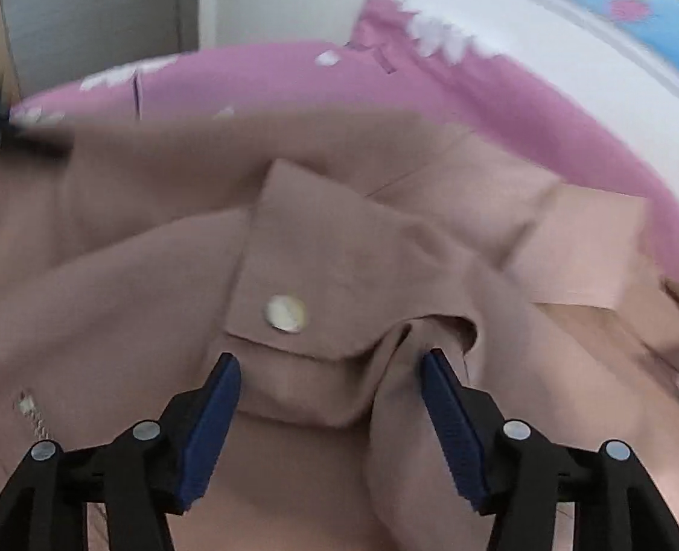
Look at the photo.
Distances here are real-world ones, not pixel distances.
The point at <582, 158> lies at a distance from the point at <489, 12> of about 18.7 cm.
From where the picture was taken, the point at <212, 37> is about 110.6 cm away.
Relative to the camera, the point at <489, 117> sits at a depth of 34.6 cm.
